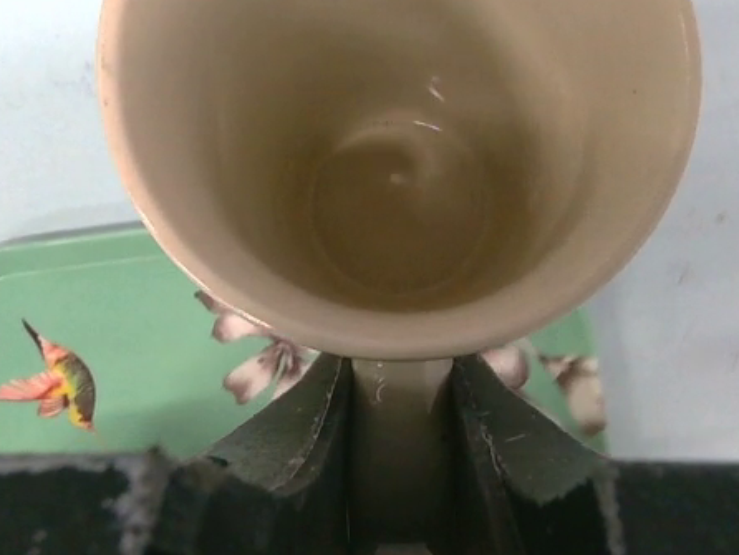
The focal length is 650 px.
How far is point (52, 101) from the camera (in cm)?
31.4
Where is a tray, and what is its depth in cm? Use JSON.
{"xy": [158, 366], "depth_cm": 30.0}
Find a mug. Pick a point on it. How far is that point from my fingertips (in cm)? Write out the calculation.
Where the fingertips would meet: at (401, 344), depth ≈ 14.9 cm
Mug: at (401, 96), depth ≈ 15.9 cm
Forward = object depth - fingertip depth = 15.9 - 14.9 = 1.0 cm
Right of the fingertips ≈ 0.0 cm
Down from the fingertips ≈ -5.9 cm
Total distance = sqrt(forward^2 + right^2 + down^2) = sqrt(1.0^2 + 0.0^2 + (-5.9)^2) = 6.0 cm
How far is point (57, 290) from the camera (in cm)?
30.1
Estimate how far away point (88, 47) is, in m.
0.318
